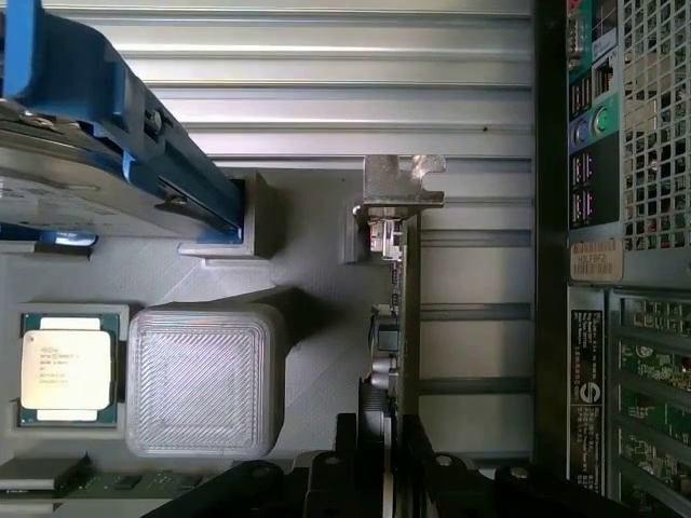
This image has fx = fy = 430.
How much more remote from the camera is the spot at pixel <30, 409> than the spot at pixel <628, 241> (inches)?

I'd say 1.3 inches.

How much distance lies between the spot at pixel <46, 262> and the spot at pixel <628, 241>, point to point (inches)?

Looks like 10.5 inches.

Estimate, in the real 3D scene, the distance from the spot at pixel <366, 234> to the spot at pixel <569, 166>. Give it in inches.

Somewhere around 4.3 inches.

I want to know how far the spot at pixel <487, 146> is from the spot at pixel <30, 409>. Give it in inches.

approx 10.4 inches

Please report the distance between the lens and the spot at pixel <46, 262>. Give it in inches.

The spot at pixel <46, 262> sits about 8.4 inches away.

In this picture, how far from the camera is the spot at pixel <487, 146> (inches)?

Maybe 9.0 inches.

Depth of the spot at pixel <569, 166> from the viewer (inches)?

Around 8.1 inches.

